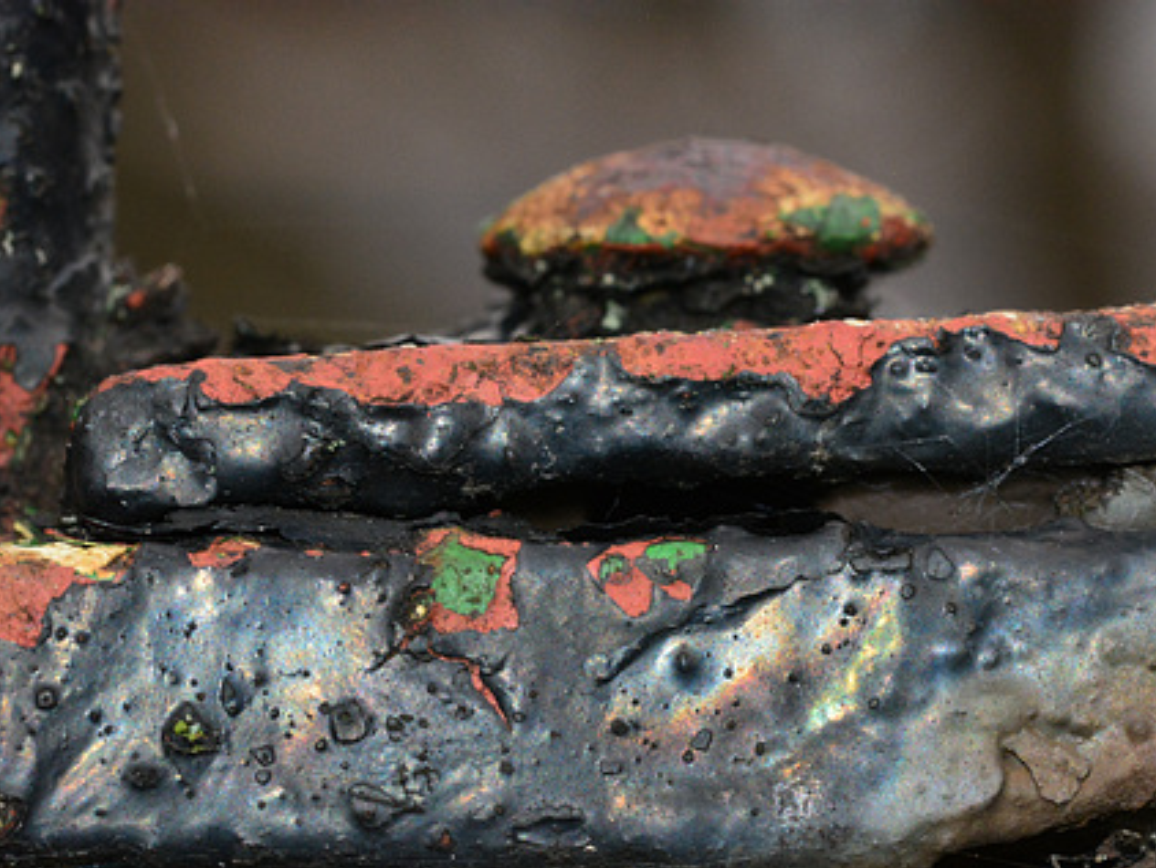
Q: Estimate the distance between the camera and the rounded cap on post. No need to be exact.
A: Around 12 centimetres
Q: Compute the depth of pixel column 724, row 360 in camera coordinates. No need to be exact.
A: Around 9 centimetres
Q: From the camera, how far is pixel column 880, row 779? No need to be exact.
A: Around 9 centimetres
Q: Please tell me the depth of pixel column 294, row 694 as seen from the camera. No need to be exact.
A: Around 9 centimetres
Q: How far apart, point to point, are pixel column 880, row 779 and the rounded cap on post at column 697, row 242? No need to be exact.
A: Around 4 centimetres
